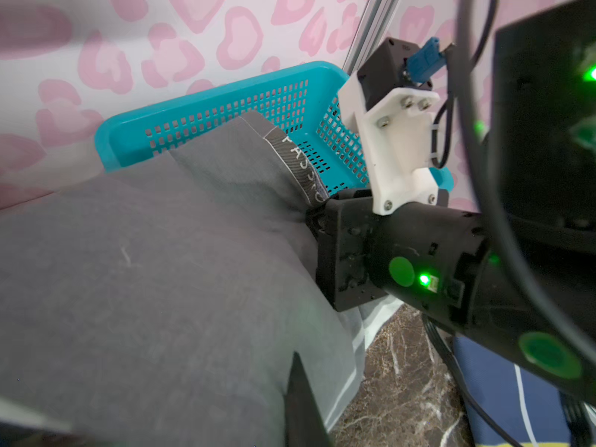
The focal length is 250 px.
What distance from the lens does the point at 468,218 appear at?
4.83 inches

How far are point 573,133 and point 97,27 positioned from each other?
0.330 metres

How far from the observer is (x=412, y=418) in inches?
11.09

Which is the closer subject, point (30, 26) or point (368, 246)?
point (368, 246)

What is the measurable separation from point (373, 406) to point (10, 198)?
0.464 metres

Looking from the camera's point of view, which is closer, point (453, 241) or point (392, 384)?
point (453, 241)

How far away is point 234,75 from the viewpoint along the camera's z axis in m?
0.341

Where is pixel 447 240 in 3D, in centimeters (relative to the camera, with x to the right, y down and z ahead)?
(6.8, 0.7, 12.0)

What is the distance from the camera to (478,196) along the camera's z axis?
0.298ft

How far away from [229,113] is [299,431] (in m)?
0.328

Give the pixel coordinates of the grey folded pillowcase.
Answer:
(121, 271)

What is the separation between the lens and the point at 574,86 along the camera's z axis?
0.069m

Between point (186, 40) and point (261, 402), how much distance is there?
33.4 cm

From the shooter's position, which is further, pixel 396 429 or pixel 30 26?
pixel 396 429

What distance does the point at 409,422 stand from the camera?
10.97 inches

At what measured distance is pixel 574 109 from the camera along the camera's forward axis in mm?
70

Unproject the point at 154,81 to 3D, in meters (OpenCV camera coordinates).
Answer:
(-0.169, -0.156, 0.280)

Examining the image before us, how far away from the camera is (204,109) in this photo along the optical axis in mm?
292
